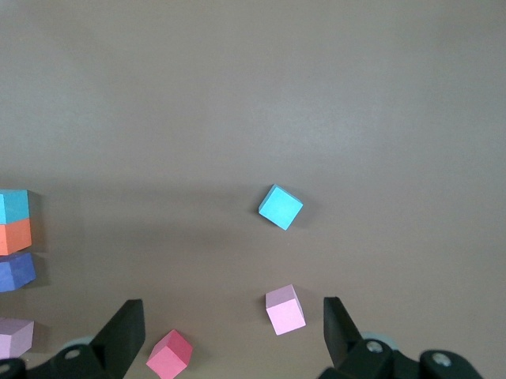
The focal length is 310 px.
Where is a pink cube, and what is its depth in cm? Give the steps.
Pixel: (283, 307)
Edge pixels: (277, 290), (291, 330)
Apparent size = √((291 − 277)² + (330 − 290)²) = 42 px
Real size ≈ 8.0 cm
Distance from the camera = focal length × real size / apparent size = 310 × 8.0 / 42 = 59.0 cm
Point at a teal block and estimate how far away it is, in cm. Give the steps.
Pixel: (14, 211)
Edge pixels: (14, 189), (14, 221)
Apparent size = 221 − 189 = 32 px
Real size ≈ 6.1 cm
Distance from the camera = focal length × real size / apparent size = 310 × 6.1 / 32 = 59.1 cm
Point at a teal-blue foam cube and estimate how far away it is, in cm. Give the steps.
Pixel: (280, 207)
Edge pixels: (265, 197), (294, 217)
Apparent size = √((294 − 265)² + (217 − 197)²) = 35 px
Real size ≈ 6.4 cm
Distance from the camera = focal length × real size / apparent size = 310 × 6.4 / 35 = 56.7 cm
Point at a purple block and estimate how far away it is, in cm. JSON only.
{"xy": [16, 332], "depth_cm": 61.1}
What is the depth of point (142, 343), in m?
0.15
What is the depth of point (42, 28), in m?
0.58
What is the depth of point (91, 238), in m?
0.63
